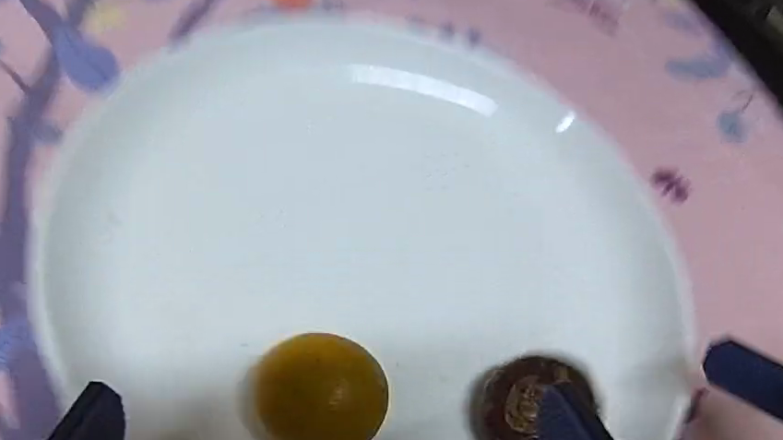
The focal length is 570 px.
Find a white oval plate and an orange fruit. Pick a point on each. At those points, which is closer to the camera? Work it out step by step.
White oval plate: at (374, 184), depth ≈ 24.7 cm
Orange fruit: at (318, 387), depth ≈ 15.6 cm
Depths: 15.6 < 24.7
Closer to the camera: orange fruit
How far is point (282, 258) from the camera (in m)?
0.217
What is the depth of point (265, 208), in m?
0.228
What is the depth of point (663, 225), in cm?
22.8
